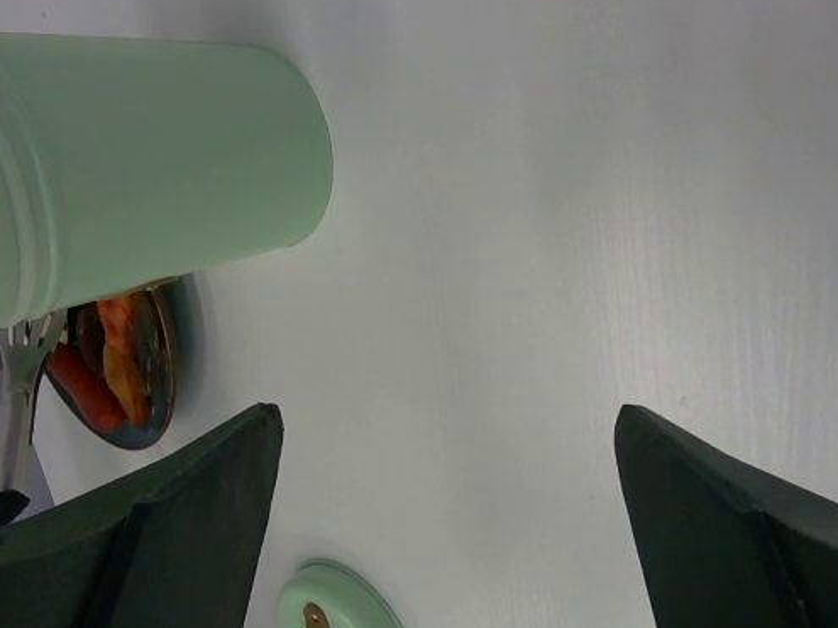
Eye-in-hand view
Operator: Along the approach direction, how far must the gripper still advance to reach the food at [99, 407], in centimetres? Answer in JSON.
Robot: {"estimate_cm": 18.8}
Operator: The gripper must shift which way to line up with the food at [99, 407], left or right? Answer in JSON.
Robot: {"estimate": "left"}
